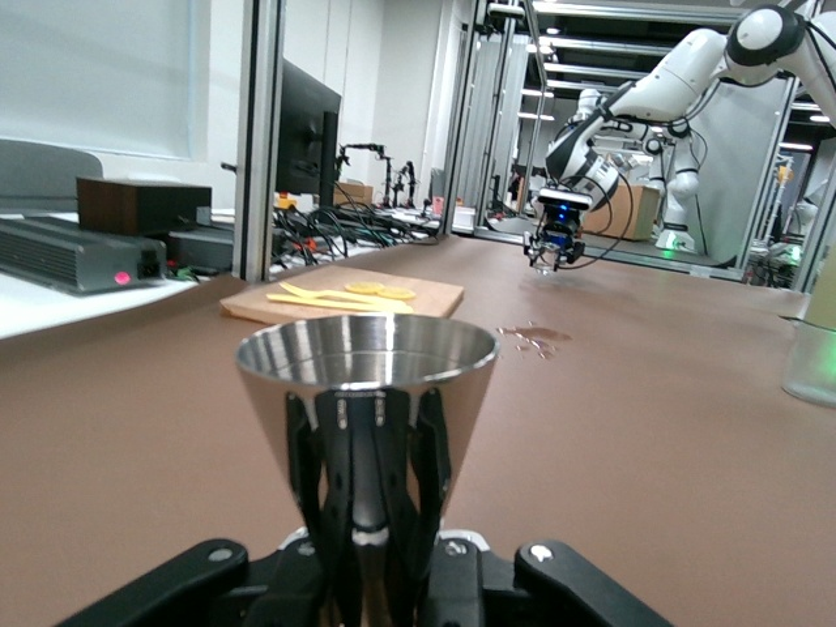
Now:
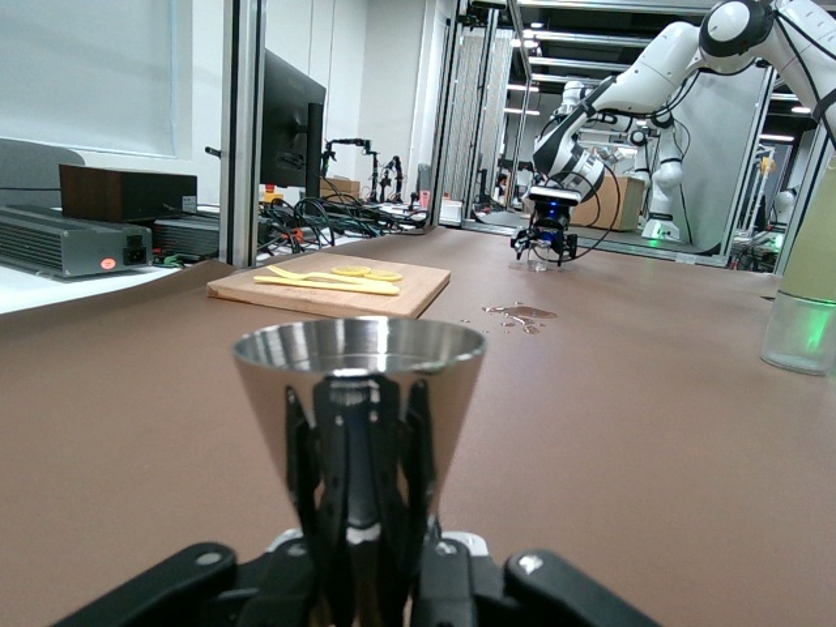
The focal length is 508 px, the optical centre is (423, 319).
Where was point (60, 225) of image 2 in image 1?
[76, 239]
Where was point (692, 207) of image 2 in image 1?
[708, 217]
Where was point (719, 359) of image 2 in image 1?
[738, 389]
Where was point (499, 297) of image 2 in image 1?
[513, 316]
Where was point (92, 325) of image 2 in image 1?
[105, 347]
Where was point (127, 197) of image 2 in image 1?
[142, 211]
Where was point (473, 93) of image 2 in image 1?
[489, 99]
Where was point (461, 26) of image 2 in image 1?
[478, 34]
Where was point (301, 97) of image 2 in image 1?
[316, 105]
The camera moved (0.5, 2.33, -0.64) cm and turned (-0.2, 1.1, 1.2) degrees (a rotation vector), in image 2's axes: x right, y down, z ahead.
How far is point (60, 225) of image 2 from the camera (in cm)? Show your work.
Same point in image 1: (76, 239)
Lens distortion: small
With the camera's turn undone = (76, 239) rotated by (0.2, -1.1, -1.2) degrees = (60, 244)
Parallax in y = 244 − 225 = 19 px
Pixels from centre = 244 − 319 = -75 px
Depth = (focal length × move down − pixels from centre × move ahead) ÷ parallax = (508 × 2.33 − (-75) × (-0.64)) ÷ 19 = (1183.64 − 48) ÷ 19 = 1135.64 ÷ 19 = 59.8 cm
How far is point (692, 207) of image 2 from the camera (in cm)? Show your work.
Same point in image 1: (708, 217)
Lens distortion: small
With the camera's turn undone = (708, 217) rotated by (0.2, -1.1, -1.2) degrees = (693, 210)
Parallax in y = 210 − 207 = 3 px, too small to triangulate
Depth ≈ 277.4 cm
